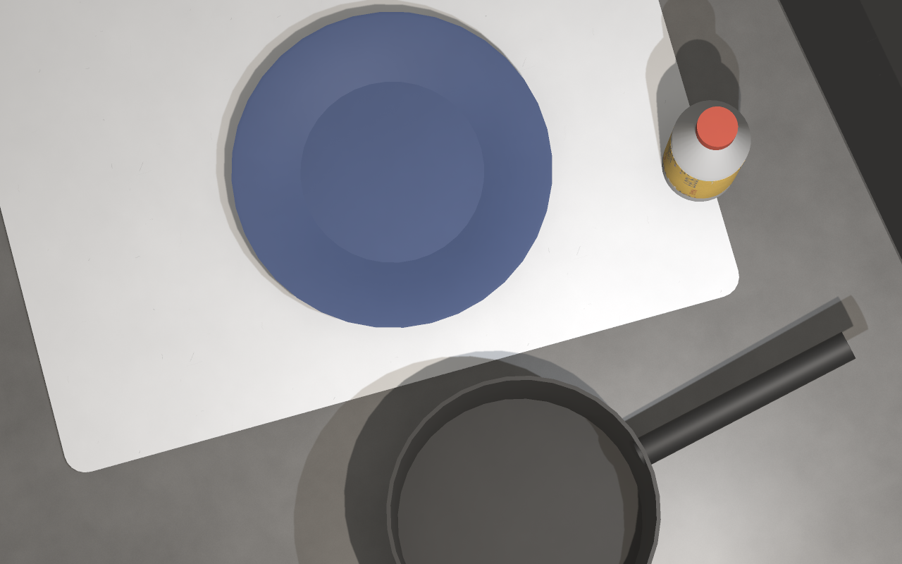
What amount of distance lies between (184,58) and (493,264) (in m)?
0.29

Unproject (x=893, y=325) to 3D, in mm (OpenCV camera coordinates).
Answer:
(343, 34, 2143)

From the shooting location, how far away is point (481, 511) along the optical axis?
2119mm

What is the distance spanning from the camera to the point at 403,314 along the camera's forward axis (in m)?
2.13

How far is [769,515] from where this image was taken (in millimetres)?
2123

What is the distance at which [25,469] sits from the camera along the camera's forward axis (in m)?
2.13

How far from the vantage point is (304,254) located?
7.017 feet

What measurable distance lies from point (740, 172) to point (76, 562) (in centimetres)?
59.7

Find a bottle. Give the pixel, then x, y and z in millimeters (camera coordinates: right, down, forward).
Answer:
(705,150), at (187, -97, 2027)

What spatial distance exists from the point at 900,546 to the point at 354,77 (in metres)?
0.56

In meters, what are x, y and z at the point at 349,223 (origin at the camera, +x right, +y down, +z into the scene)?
(-0.079, -0.045, 2.149)

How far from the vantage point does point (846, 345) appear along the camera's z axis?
6.544ft

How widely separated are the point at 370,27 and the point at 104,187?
24.3cm

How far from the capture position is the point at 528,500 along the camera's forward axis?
2.12 metres

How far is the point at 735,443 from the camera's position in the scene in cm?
213.0
